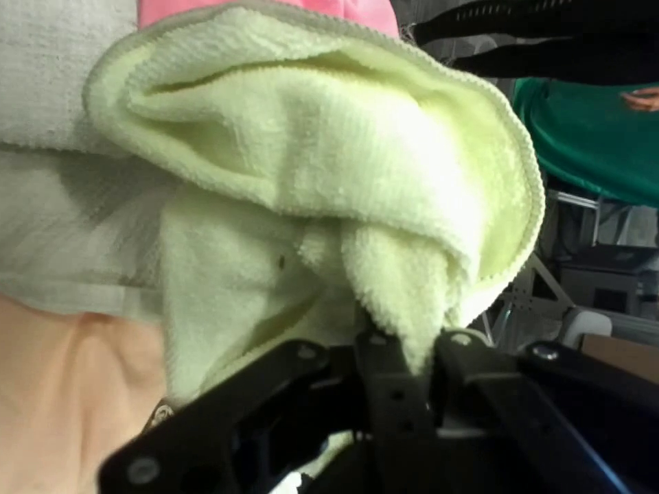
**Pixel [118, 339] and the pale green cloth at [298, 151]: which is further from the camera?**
Pixel [118, 339].

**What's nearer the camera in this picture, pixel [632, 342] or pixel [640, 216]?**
Pixel [632, 342].

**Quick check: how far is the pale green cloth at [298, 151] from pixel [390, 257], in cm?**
3.8 cm.

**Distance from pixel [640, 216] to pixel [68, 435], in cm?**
449.1 cm.

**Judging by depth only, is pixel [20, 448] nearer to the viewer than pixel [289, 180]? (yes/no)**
No.

